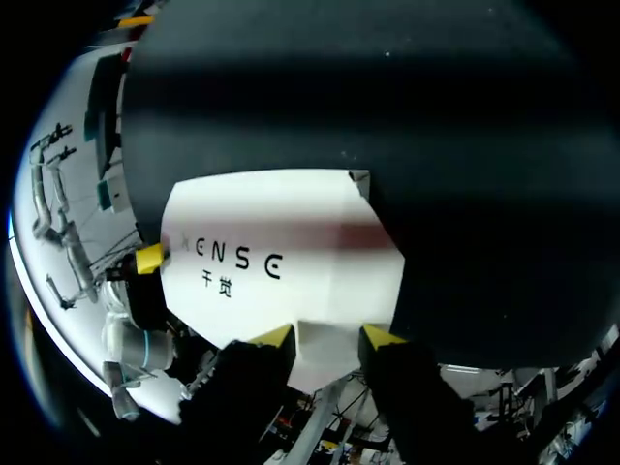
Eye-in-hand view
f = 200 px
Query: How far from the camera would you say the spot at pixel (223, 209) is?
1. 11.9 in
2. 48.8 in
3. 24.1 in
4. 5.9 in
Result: 4.
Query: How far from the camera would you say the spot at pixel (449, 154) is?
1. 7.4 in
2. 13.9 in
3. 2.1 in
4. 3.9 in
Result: 4.
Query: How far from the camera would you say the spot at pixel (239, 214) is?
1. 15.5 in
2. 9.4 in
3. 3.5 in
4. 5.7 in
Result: 4.
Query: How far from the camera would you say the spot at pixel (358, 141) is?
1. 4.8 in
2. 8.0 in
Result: 1.
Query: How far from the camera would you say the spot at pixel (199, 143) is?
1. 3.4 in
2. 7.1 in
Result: 2.
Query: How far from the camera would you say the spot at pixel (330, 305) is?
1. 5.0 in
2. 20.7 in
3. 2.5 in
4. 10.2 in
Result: 1.
